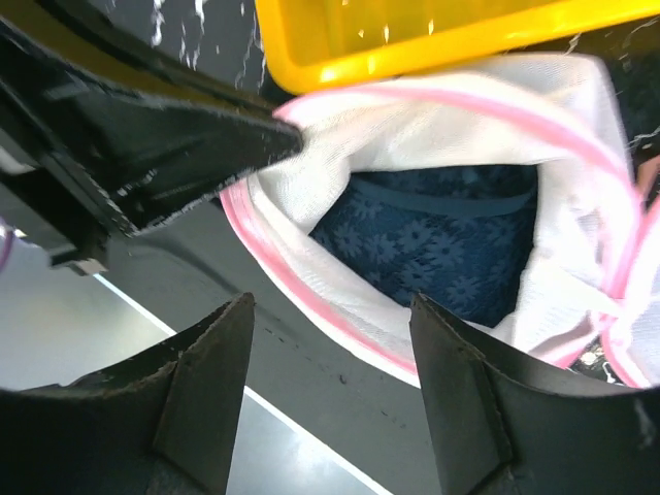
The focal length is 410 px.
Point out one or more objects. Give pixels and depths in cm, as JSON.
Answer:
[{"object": "bra", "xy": [438, 249], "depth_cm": 17.9}]

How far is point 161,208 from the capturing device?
6.54 inches

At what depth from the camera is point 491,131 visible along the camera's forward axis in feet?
0.504

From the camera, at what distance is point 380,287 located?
7.59 inches

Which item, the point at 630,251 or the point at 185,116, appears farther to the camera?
the point at 630,251

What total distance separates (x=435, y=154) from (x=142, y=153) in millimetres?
115

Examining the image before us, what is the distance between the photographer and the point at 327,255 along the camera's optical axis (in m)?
0.185

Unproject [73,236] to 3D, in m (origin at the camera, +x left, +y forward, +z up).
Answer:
(0.093, 0.143, 0.005)

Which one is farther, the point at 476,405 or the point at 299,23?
the point at 299,23

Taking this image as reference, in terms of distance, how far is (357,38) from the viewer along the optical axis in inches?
9.12

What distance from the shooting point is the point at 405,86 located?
14.9cm

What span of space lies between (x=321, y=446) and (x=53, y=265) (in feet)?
0.812

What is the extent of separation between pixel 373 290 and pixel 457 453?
101mm

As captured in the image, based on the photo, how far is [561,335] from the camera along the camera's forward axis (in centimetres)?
17.6

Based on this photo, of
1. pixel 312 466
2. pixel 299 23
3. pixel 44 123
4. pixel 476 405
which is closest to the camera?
pixel 476 405

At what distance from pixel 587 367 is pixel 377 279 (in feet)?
0.488

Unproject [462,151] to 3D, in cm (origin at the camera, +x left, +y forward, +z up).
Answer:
(-5.2, 16.2, 4.1)

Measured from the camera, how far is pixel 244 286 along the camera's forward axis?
30.3 centimetres
